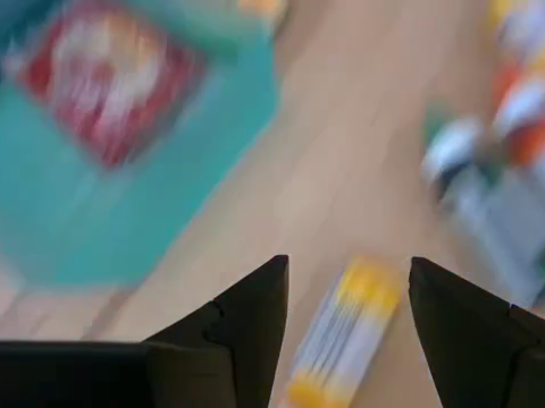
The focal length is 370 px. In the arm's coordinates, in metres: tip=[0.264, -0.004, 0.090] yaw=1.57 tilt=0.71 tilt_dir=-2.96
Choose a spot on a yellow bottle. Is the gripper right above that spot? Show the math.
Yellow bottle: at (344, 329)
Spot straight below the gripper: (360, 298)
Error right in the image ≈ -0.008 m
Error up in the image ≈ -0.015 m
Image right, in the arm's axes = (cos(yaw), sin(yaw)) = (cos(1.57), sin(1.57)) = (0.001, 1.000)
Image up, in the arm's axes = (-sin(yaw), cos(yaw)) = (-1.000, 0.001)
Move = error right · image right + error up · image up = -0.008 · (0.001, 1.000) + (-0.015) · (-1.000, 0.001) = (0.015, -0.008) m
Goal = tip + move = (0.264, -0.004) + (0.015, -0.008) = (0.279, -0.012) m
Distance to move = √(0.015² + (-0.008)²) = 0.017 m
Lined up (within 0.02 m)? 0.017 < 0.02, so yes
